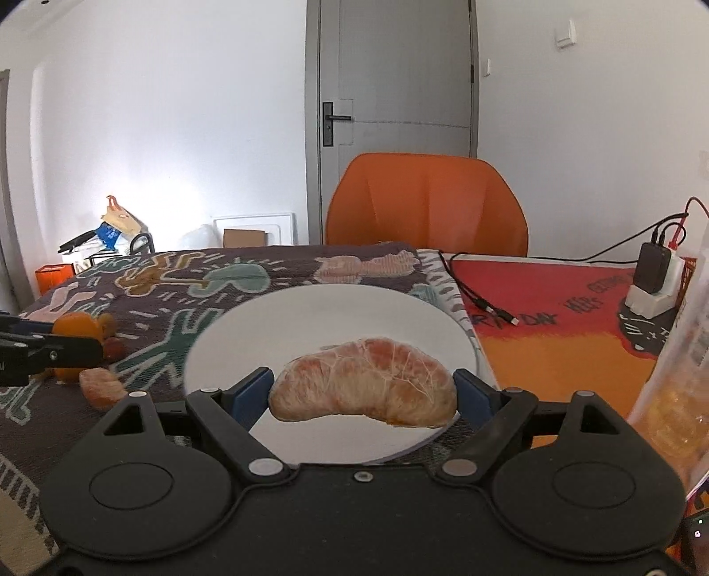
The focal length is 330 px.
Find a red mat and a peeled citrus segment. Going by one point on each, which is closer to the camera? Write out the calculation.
Red mat: pixel (554, 310), depth ≈ 36.3 cm
Peeled citrus segment: pixel (364, 388), depth ≈ 12.3 cm
Compare the depths: 12.3 < 36.3
Answer: peeled citrus segment
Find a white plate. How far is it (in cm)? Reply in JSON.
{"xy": [337, 310], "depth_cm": 30.3}
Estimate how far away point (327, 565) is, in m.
0.034
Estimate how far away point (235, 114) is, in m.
1.463
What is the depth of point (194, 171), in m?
1.581
